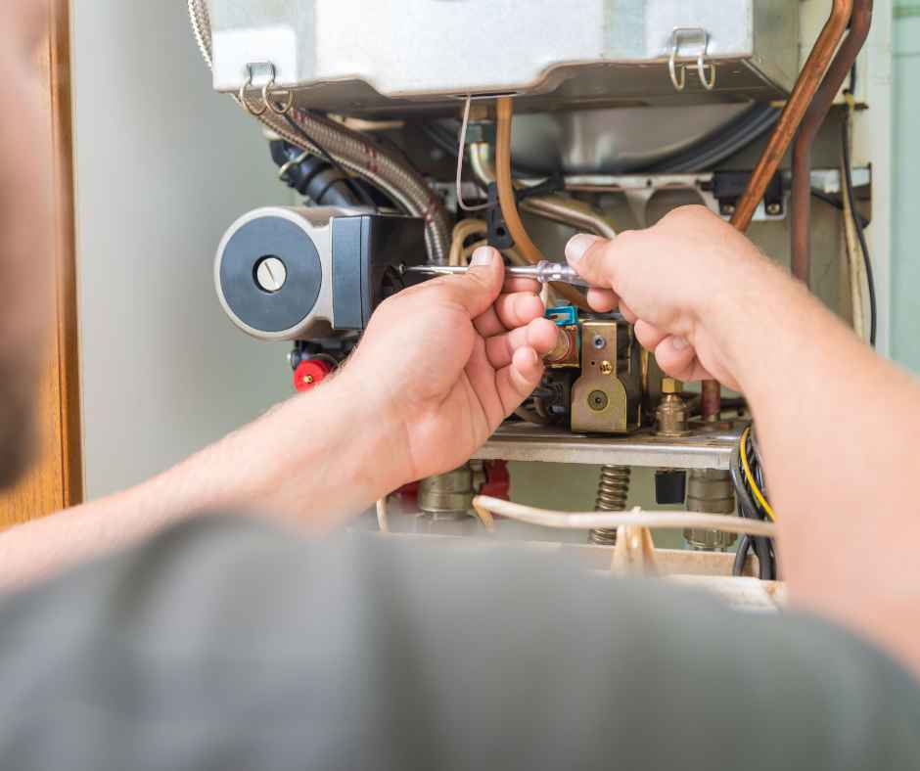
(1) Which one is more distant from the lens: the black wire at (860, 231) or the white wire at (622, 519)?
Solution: the black wire
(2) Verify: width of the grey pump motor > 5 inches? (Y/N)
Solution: N
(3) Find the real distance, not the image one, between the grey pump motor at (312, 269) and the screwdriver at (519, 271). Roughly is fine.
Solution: 6 inches
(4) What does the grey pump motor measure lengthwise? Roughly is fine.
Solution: 6 inches
